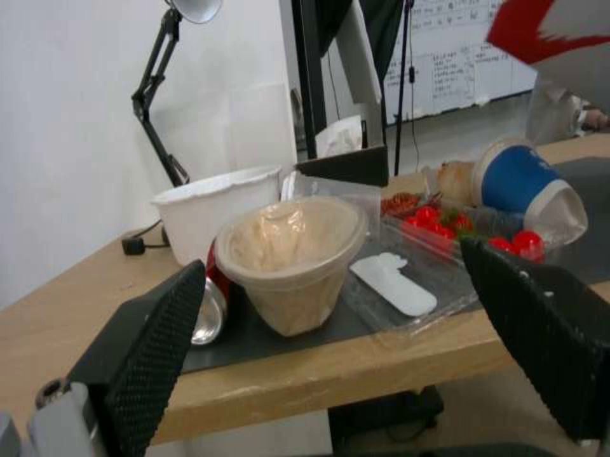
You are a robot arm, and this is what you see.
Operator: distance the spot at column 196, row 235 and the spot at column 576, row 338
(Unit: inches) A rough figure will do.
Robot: roughly 18 in
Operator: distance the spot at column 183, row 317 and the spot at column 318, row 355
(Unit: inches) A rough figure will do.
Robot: roughly 7 in
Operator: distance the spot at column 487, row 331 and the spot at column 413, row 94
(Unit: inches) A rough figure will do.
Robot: roughly 102 in
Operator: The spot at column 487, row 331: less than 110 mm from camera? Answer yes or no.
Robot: No.
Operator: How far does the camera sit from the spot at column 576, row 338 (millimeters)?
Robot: Somewhere near 67 mm.
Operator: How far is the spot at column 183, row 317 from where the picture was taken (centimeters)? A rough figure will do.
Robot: Depth: 10 cm.
